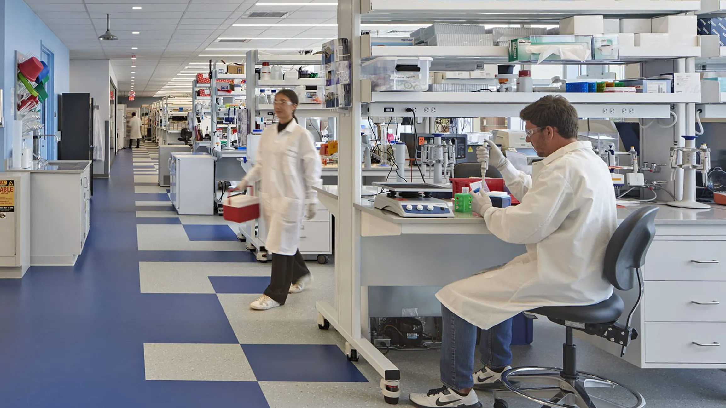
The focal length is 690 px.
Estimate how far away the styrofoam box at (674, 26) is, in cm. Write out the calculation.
Endpoints: (651, 23), (696, 25)
Real size ≈ 24.1 cm
Size in pixels = √((696 - 651)² + (25 - 23)²) = 45 px
Depth = focal length × real size / size in pixels = 690 × 24.1 / 45 = 369.5 cm
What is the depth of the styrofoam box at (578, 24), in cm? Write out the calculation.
Endpoints: (559, 25), (603, 25)
Real size ≈ 23.4 cm
Size in pixels = 603 - 559 = 44 px
Depth = focal length × real size / size in pixels = 690 × 23.4 / 44 = 367.0 cm
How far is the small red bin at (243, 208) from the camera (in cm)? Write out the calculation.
Endpoints: (222, 208), (259, 208)
Real size ≈ 25.6 cm
Size in pixels = 259 - 222 = 37 px
Depth = focal length × real size / size in pixels = 690 × 25.6 / 37 = 477.4 cm
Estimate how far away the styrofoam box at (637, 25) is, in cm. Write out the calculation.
Endpoints: (619, 25), (651, 25)
Real size ≈ 17.3 cm
Size in pixels = 651 - 619 = 32 px
Depth = focal length × real size / size in pixels = 690 × 17.3 / 32 = 373.0 cm
